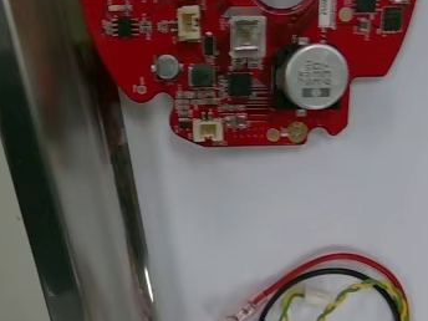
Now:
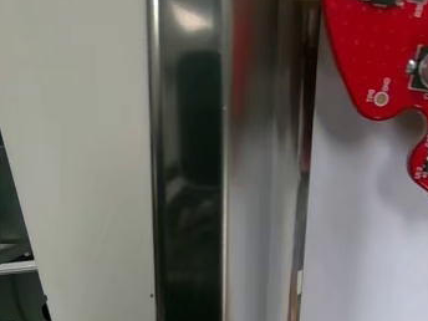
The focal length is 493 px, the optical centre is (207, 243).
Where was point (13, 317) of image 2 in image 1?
out of view
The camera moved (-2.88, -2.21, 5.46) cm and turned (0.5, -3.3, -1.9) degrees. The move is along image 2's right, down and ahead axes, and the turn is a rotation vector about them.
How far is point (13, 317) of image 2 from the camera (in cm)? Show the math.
Same point in image 1: out of view, so can't triangulate
Estimated depth ≈ 81.0 cm
